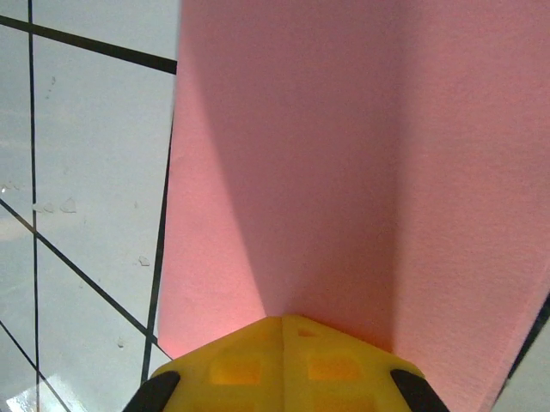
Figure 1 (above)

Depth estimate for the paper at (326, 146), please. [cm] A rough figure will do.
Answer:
8 cm
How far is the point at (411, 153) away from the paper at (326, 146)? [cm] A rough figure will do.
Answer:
2 cm
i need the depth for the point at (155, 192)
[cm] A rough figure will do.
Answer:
12 cm
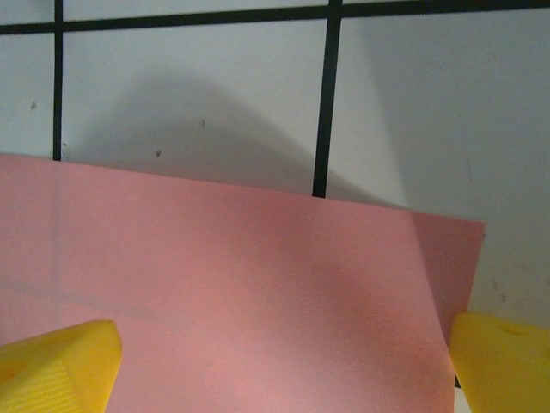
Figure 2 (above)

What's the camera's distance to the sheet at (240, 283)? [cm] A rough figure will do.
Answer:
11 cm
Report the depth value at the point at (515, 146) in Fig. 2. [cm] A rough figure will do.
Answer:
9 cm
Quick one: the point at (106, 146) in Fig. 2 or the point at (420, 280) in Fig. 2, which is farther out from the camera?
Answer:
the point at (106, 146) in Fig. 2
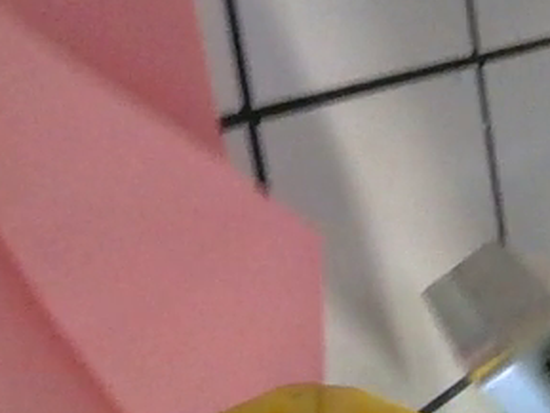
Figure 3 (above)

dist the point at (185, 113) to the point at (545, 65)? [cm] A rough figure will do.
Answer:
16 cm
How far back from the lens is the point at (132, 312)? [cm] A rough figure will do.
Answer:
16 cm
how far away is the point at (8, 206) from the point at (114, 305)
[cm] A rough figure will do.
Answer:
3 cm
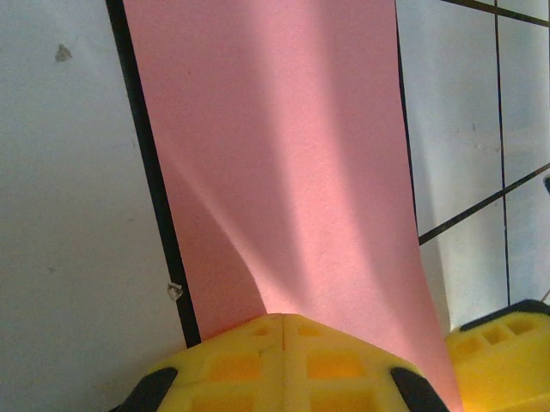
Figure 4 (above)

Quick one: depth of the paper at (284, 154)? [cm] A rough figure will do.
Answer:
9 cm
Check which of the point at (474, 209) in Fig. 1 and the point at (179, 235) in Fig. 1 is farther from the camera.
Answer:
the point at (179, 235) in Fig. 1
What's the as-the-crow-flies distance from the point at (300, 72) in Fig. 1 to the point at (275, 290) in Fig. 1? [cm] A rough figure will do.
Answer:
6 cm
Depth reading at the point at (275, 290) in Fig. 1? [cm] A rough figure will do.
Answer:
9 cm
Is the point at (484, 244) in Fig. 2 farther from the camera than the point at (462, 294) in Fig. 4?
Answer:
no
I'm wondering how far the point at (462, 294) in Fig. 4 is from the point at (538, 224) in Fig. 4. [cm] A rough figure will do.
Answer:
13 cm
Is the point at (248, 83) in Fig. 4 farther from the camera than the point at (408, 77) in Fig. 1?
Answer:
yes
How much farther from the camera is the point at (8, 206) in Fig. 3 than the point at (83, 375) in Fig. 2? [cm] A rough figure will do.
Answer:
7 cm
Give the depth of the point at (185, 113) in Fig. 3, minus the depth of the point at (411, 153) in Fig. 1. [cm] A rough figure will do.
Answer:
10 cm
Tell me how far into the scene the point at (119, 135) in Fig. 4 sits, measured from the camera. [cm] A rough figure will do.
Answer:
7 cm
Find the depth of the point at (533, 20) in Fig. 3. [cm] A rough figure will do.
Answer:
27 cm
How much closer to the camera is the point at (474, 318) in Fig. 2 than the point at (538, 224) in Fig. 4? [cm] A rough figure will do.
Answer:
16 cm
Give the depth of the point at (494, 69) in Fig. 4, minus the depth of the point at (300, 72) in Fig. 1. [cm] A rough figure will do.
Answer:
11 cm
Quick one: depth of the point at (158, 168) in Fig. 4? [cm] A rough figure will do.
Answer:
7 cm
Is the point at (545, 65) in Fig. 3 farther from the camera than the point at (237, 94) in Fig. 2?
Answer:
yes
